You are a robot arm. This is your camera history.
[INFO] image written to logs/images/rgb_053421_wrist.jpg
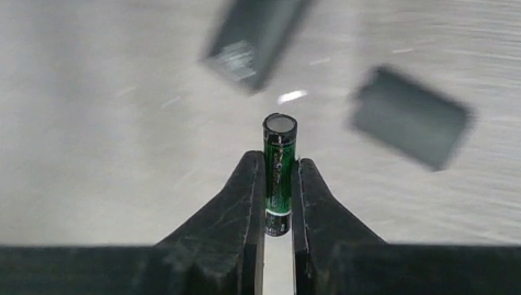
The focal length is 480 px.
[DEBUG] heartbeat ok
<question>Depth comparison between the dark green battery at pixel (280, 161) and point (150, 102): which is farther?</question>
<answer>Point (150, 102)</answer>
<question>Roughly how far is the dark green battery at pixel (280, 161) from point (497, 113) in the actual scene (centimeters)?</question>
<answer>16.0 cm</answer>
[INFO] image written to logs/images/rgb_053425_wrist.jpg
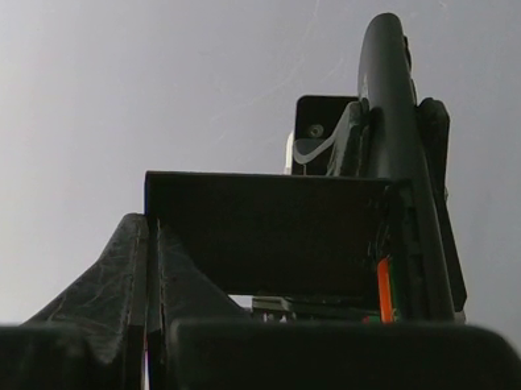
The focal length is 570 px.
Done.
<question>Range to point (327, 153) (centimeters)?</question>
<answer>23.2 cm</answer>
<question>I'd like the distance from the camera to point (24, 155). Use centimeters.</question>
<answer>67.7 cm</answer>
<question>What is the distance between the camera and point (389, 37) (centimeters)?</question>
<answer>20.1 cm</answer>
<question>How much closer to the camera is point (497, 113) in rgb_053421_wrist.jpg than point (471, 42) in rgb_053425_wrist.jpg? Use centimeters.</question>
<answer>42.3 cm</answer>
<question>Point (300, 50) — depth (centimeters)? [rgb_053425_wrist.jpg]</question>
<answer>66.0 cm</answer>
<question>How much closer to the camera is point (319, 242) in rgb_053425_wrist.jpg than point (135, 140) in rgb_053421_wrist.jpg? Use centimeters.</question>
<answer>18.4 cm</answer>
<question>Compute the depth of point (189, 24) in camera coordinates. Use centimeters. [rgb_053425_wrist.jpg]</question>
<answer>65.8 cm</answer>
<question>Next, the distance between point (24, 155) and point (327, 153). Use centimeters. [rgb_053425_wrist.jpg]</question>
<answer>55.0 cm</answer>
